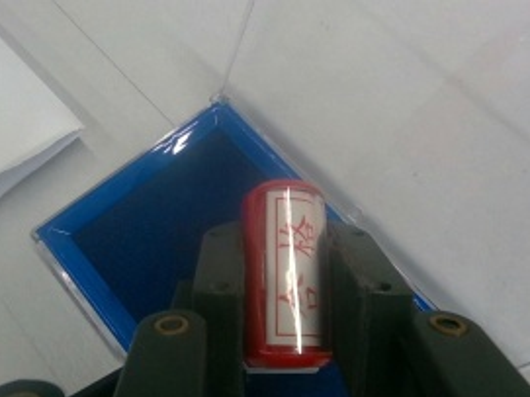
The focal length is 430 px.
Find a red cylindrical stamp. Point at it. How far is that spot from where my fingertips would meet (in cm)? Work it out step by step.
Where the fingertips would meet: pixel (279, 259), depth ≈ 11.2 cm
Red cylindrical stamp: pixel (284, 214), depth ≈ 9.4 cm
Forward = object depth − fingertip depth = 9.4 − 11.2 = -1.8 cm
Right of the fingertips ≈ 0.0 cm
Down from the fingertips ≈ -1.1 cm
Total distance = √(forward² + right² + down²) = √((-1.8)² + 0.0² + (-1.1)²) = 2.1 cm
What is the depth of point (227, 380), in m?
0.076
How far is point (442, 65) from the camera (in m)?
0.192
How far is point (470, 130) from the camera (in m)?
0.181
